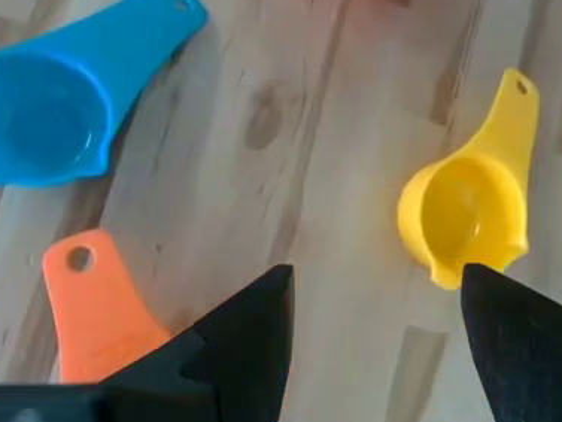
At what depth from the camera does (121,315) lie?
0.682ft

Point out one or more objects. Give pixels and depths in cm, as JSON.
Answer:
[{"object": "orange cup", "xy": [97, 303], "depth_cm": 20.8}]

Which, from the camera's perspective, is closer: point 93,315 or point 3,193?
point 93,315

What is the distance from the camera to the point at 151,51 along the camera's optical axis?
0.241 metres

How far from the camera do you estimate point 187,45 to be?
26.5 cm

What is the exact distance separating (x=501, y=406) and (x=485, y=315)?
0.054ft

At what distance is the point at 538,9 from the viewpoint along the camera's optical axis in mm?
318

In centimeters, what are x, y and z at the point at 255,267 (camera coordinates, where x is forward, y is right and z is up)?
(27.1, -1.3, -3.1)

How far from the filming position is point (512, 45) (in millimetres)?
312

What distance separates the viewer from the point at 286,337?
0.096 metres

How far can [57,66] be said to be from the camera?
0.747 ft

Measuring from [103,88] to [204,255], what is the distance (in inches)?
3.77

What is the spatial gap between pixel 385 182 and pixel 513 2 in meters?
0.162

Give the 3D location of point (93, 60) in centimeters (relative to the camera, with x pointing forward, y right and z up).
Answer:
(22.9, -8.4, 6.8)

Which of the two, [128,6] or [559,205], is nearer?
[128,6]

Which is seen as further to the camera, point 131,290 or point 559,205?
point 559,205

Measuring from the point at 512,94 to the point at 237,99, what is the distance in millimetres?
162

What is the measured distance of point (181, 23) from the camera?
0.831ft
